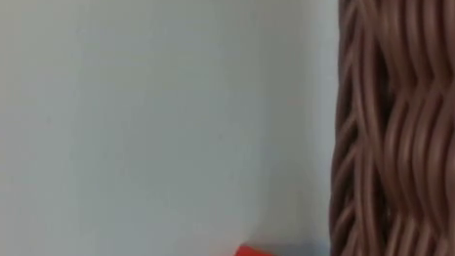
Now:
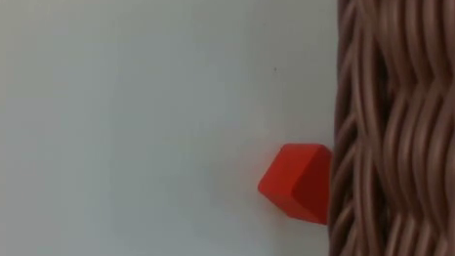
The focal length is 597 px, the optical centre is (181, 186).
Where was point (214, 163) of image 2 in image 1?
out of view
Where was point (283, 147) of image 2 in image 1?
[240, 248]
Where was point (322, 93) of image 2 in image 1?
[279, 191]
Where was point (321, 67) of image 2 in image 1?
[278, 167]
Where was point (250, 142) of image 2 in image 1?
[209, 244]
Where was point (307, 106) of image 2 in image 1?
[264, 204]
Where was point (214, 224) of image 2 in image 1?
out of view
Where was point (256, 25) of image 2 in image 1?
[214, 132]
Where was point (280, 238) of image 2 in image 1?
out of view
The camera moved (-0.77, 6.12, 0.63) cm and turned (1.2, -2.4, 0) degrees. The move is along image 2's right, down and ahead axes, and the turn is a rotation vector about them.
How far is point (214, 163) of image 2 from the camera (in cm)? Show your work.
Same point in image 1: out of view, so can't triangulate
Estimated depth ≈ 30.6 cm
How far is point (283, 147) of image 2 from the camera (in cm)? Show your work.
Same point in image 1: (240, 248)
Lens distortion: small
With the camera's turn undone = (240, 248) rotated by (-1.2, 2.4, 0) degrees = (266, 261)
Parallax in y = 261 - 147 = 114 px
Pixels from centre = 261 - 186 = 75 px
Depth = (focal length · move down - pixels from centre · move ahead) / parallax = (597 · 6.12 - 75 · 0.63) / 114 = (3653.64 - 47.25) / 114 = 3606.39 / 114 = 31.6 cm
